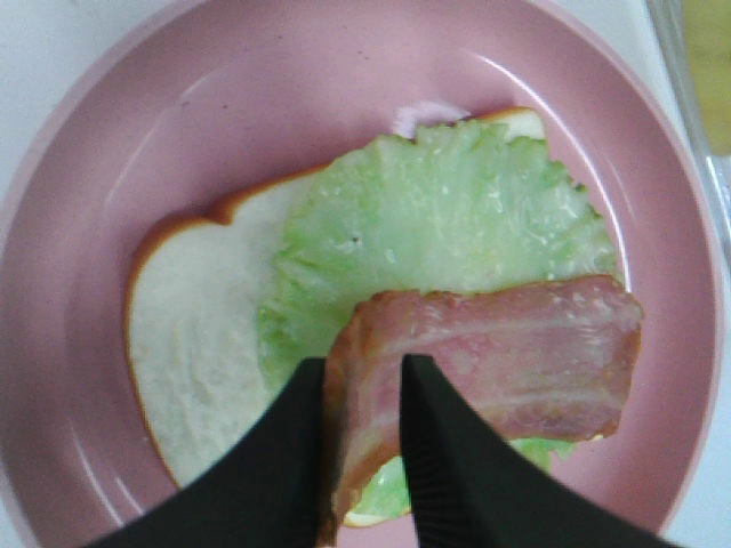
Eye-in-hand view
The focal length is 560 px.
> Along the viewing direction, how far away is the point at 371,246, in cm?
~14.9cm.
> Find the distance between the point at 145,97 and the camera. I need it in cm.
~14.2cm.
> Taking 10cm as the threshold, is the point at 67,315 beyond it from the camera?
Yes.
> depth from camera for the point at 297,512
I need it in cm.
~7.3cm.
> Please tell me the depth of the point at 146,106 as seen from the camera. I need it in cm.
~14.4cm.
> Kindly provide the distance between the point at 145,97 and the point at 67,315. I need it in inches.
~2.3in.
